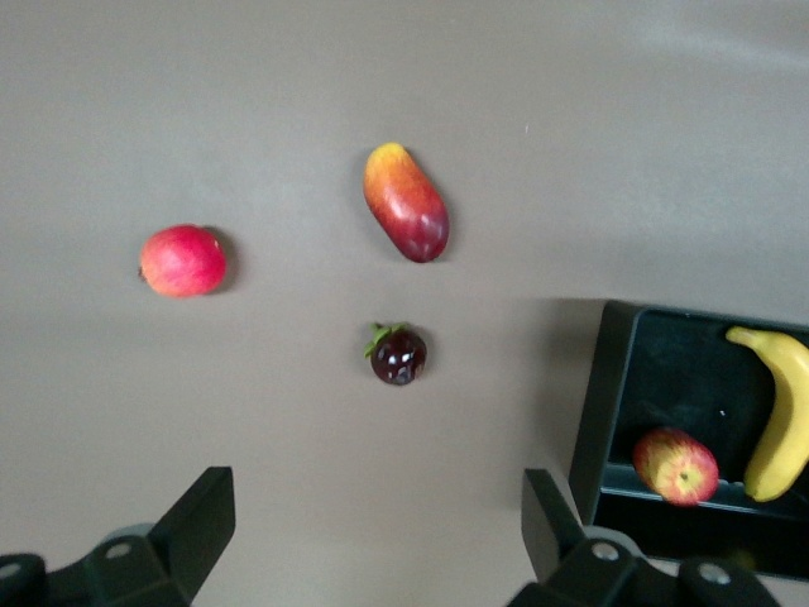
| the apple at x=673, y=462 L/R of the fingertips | right |
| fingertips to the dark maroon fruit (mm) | 330 |
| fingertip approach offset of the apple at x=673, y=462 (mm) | 312 |
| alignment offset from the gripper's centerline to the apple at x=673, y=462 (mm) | 273 right and 118 down |
